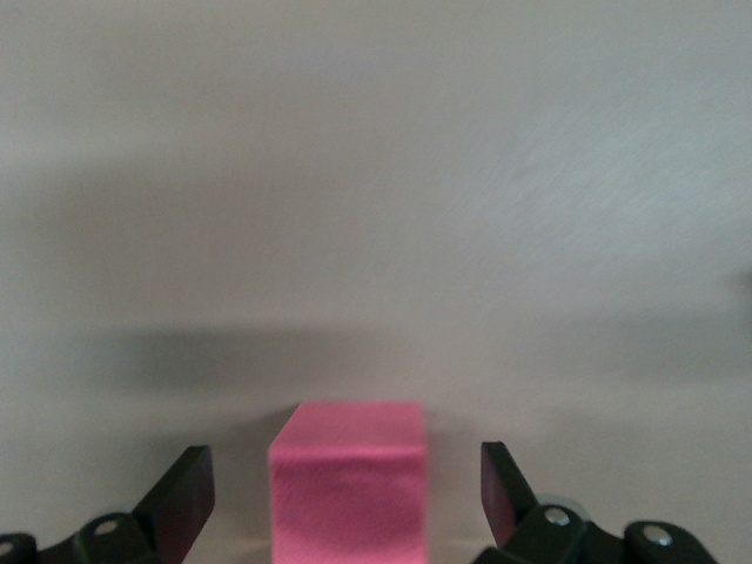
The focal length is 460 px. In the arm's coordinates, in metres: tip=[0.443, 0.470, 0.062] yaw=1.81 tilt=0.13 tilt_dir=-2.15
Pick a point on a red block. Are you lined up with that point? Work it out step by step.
Red block: pixel (347, 488)
Going straight down, the gripper lands at: (349, 448)
Error right in the image ≈ 0.000 m
Error up in the image ≈ -0.013 m
Image right, in the arm's axes = (cos(yaw), sin(yaw)) = (cos(1.81), sin(1.81)) = (-0.237, 0.972)
Image up, in the arm's axes = (-sin(yaw), cos(yaw)) = (-0.972, -0.237)
Move = error right × image right + error up × image up = 0.000 × (-0.237, 0.972) + (-0.013) × (-0.972, -0.237) = (0.013, 0.003) m
New position = tip + move = (0.443, 0.470) + (0.013, 0.003) = (0.456, 0.473) m
Distance to move = √(0.013² + 0.003²) = 0.013 m
Lined up (within 0.02 m)? 0.013 < 0.02, so yes
